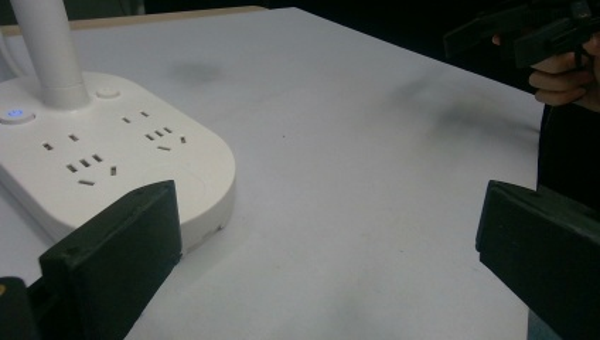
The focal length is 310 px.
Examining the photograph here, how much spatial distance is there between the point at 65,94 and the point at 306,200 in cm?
16.5

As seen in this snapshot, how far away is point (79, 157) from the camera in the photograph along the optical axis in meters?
0.164

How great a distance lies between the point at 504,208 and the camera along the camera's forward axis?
0.071 metres

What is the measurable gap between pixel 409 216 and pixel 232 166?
0.429ft

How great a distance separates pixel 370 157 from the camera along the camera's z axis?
0.270 metres

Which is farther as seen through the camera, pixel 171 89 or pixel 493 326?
pixel 171 89

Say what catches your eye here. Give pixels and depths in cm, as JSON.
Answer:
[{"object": "lit blue button", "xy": [14, 112], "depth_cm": 17.8}]

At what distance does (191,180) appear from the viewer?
167mm

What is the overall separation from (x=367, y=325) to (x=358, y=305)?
11mm

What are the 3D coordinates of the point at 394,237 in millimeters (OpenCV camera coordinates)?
(62, 44, 204)

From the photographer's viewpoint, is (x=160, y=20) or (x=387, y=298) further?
(x=160, y=20)

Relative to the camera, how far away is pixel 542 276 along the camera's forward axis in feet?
0.212

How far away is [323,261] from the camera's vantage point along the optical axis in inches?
7.06

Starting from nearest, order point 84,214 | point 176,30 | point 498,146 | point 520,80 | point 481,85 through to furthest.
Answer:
1. point 84,214
2. point 498,146
3. point 176,30
4. point 481,85
5. point 520,80

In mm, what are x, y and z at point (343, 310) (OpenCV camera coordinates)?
(22, 73, 158)

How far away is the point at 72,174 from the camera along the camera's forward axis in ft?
0.506

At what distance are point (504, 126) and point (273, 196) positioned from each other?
12.79 inches

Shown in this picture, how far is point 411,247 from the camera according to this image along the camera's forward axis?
200 mm
